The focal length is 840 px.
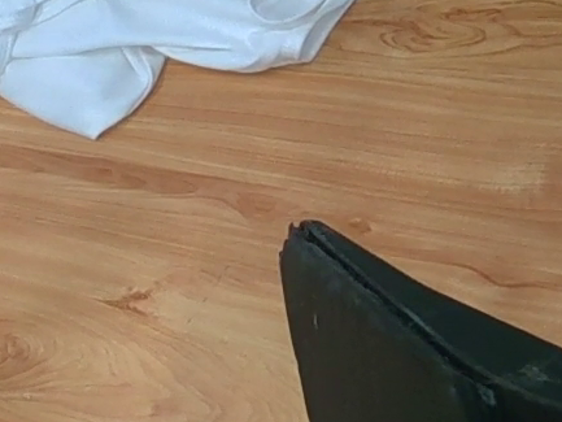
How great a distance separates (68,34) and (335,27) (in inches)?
5.63

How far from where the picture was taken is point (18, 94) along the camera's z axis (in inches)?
17.95

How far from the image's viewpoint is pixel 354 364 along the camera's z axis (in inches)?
4.53

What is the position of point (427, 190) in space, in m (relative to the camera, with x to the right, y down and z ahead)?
(0.060, -0.010, 0.386)

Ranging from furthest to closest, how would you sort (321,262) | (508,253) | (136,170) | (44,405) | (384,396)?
1. (136,170)
2. (44,405)
3. (508,253)
4. (321,262)
5. (384,396)

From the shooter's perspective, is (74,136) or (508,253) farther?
(74,136)

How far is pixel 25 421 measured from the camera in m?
0.39

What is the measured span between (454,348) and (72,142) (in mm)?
379

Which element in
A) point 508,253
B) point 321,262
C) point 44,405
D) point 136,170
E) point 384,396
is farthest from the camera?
point 136,170

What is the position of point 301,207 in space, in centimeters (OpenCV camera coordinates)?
(0.8, -0.2, 39.7)

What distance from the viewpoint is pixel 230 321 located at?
385 millimetres

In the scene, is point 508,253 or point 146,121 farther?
point 146,121

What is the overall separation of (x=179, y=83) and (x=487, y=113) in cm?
15.1

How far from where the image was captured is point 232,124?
42.4 centimetres

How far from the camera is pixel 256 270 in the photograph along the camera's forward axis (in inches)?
15.39

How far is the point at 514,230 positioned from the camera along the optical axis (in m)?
0.37

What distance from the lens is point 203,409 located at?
0.37 m

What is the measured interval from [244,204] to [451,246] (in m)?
0.09

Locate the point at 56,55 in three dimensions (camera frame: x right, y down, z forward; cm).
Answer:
(-12.3, -8.6, 44.7)

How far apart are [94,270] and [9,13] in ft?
0.55

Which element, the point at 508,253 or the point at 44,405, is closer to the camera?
the point at 508,253

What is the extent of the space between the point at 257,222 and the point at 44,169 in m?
0.13

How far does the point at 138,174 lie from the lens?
0.43 meters
